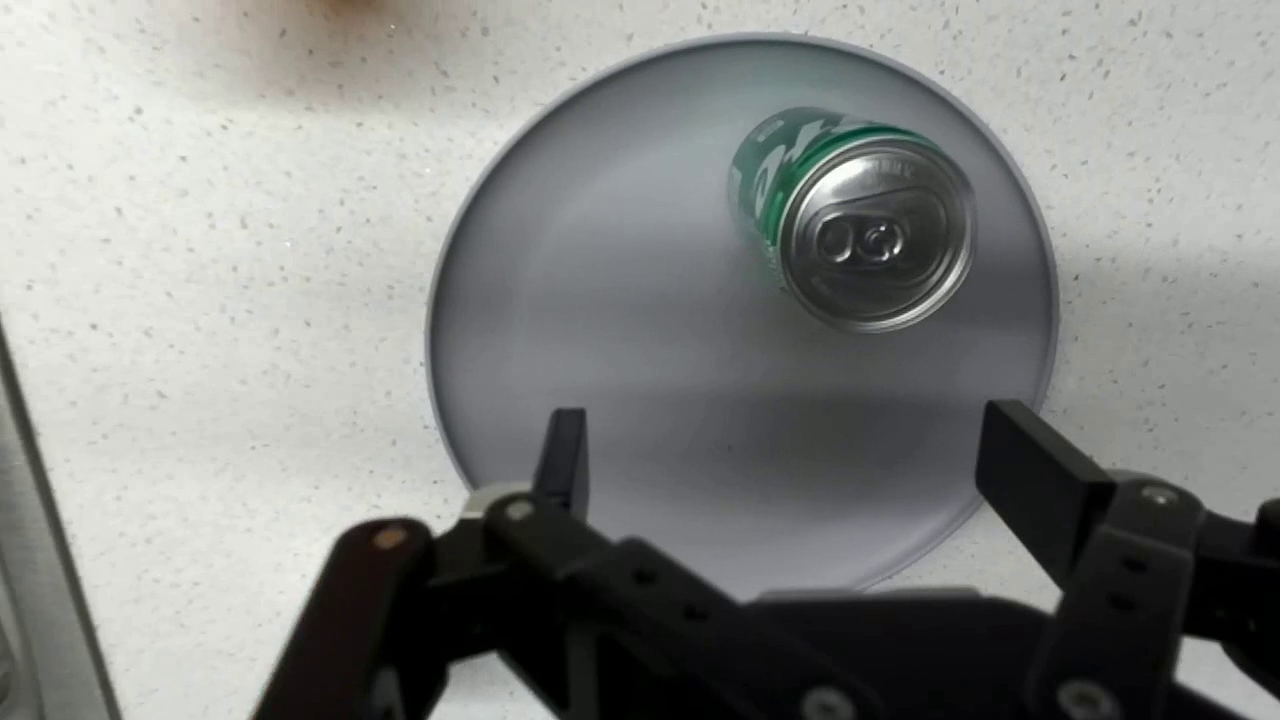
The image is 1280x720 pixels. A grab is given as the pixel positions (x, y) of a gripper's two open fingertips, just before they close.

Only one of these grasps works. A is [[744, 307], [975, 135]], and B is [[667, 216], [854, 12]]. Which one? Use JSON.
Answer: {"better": "A", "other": "slips"}

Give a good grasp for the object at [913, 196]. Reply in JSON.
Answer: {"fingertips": [[765, 309], [938, 108]]}

